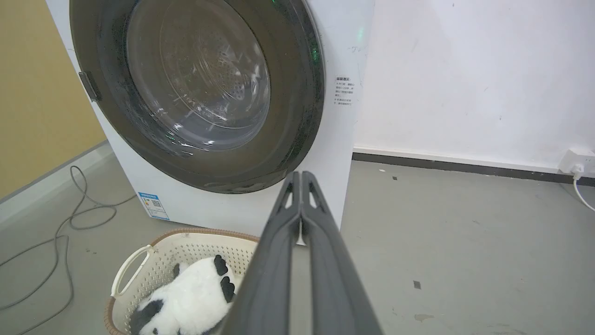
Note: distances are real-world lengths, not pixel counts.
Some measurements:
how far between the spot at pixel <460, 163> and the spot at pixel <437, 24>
approximately 22.0 in

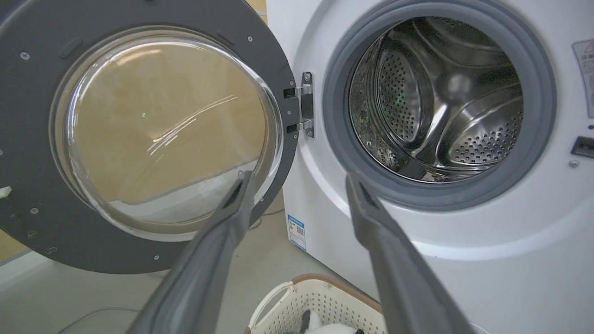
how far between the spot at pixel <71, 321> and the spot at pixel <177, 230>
approximately 19.4 in

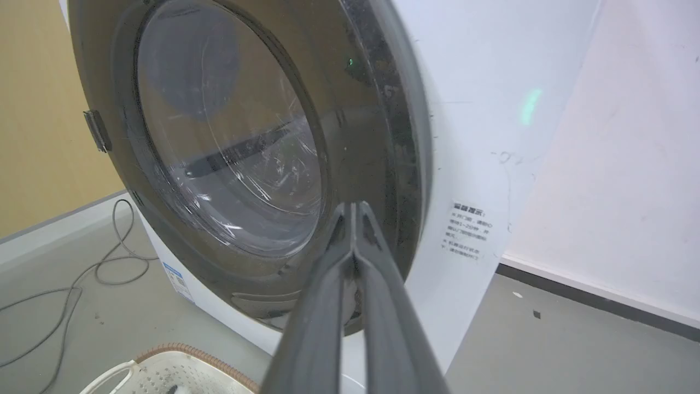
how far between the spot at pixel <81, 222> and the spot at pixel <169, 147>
approximately 34.0 in

